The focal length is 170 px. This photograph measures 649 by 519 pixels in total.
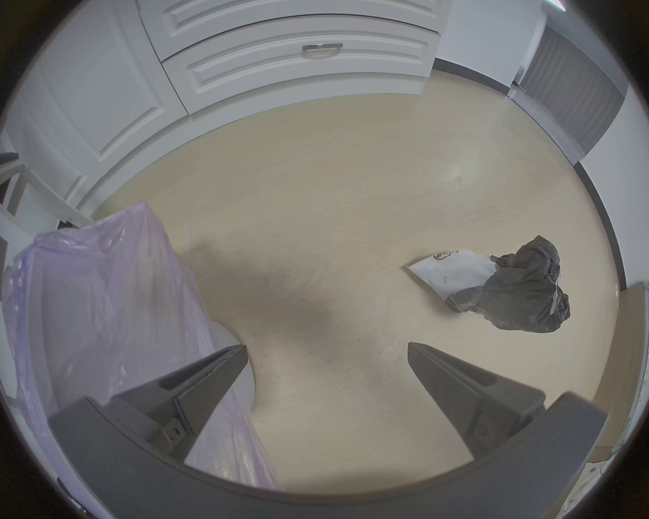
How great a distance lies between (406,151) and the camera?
331mm

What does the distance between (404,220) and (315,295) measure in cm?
19.1

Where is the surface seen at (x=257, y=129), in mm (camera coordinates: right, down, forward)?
(-176, -343, 380)

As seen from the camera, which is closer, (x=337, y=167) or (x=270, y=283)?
(x=270, y=283)

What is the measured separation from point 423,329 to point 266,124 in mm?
575

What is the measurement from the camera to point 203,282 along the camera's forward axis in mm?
255

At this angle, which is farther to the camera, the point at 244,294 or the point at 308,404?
the point at 244,294

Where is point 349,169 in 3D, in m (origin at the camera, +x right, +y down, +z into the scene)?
(0.049, -0.174, 0.314)

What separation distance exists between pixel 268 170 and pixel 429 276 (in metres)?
0.346

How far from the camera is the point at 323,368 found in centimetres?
21.2

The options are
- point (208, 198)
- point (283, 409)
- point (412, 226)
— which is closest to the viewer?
point (283, 409)

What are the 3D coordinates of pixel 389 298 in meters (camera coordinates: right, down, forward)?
(0.092, 0.054, 0.237)

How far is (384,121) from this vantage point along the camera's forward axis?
0.372 meters

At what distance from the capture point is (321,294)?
24.3 centimetres

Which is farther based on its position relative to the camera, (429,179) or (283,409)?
(429,179)

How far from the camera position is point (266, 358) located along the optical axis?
217mm

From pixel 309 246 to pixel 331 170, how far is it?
6.43 inches

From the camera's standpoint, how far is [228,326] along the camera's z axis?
0.764ft

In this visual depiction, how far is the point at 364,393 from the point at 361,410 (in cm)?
2.6

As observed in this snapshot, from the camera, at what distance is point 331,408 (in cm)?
19.3

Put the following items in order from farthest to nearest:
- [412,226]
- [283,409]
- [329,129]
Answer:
[329,129], [412,226], [283,409]

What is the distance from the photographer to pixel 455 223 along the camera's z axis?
0.272 m

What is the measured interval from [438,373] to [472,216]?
1.143 feet
